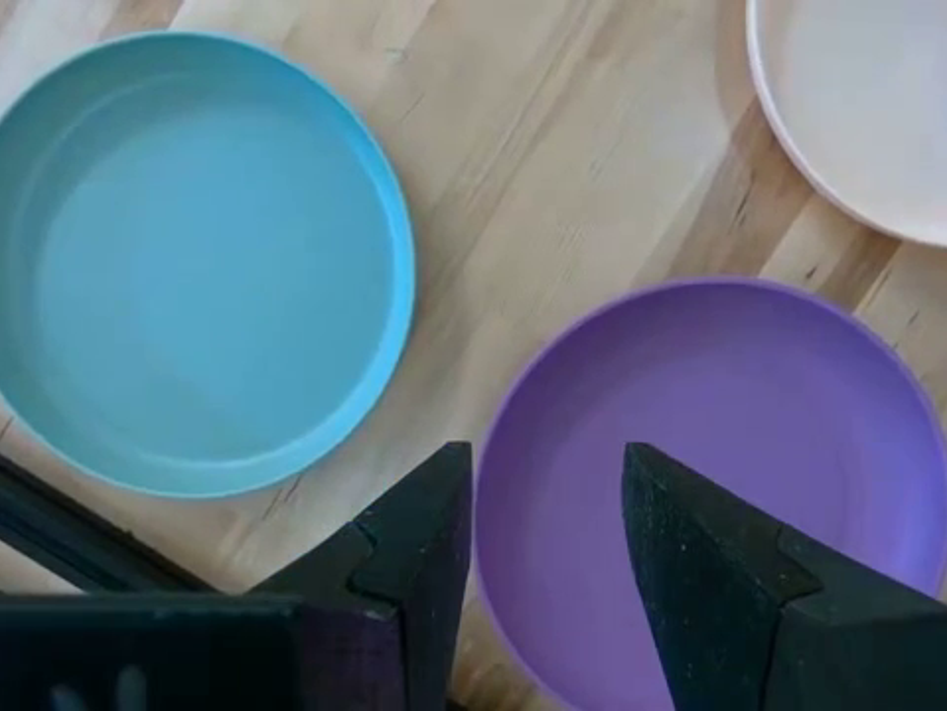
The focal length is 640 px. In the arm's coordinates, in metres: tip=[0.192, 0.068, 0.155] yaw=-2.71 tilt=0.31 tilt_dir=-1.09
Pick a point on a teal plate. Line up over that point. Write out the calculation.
Teal plate: at (186, 257)
Going straight down, the gripper lands at: (529, 395)
Error right in the image: about -0.145 m
Error up in the image: about 0.057 m
Image right, in the arm's axes = (cos(yaw), sin(yaw)) = (cos(-2.71), sin(-2.71)) = (-0.908, -0.418)
Image up, in the arm's axes = (-sin(yaw), cos(yaw)) = (0.418, -0.908)
Move = error right * image right + error up * image up = -0.145 * (-0.908, -0.418) + 0.057 * (0.418, -0.908) = (0.155, 0.009) m
Target = tip + move = (0.192, 0.068) + (0.155, 0.009) = (0.347, 0.077) m
Distance to move = sqrt(0.155^2 + 0.009^2) = 0.155 m
Lined up before moving (within 0.02 m)? 0.155 >= 0.02, so no
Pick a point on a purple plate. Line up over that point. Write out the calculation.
Purple plate: at (728, 465)
Going straight down, the gripper lands at: (529, 395)
Error right in the image: about 0.088 m
Error up in the image: about -0.033 m
Image right, in the arm's axes = (cos(yaw), sin(yaw)) = (cos(-2.71), sin(-2.71)) = (-0.908, -0.418)
Image up, in the arm's axes = (-sin(yaw), cos(yaw)) = (0.418, -0.908)
Move = error right * image right + error up * image up = 0.088 * (-0.908, -0.418) + (-0.033) * (0.418, -0.908) = (-0.094, -0.007) m
Target = tip + move = (0.192, 0.068) + (-0.094, -0.007) = (0.098, 0.061) m
Distance to move = sqrt((-0.094)^2 + (-0.007)^2) = 0.094 m
Lined up before moving (within 0.02 m)? 0.094 >= 0.02, so no
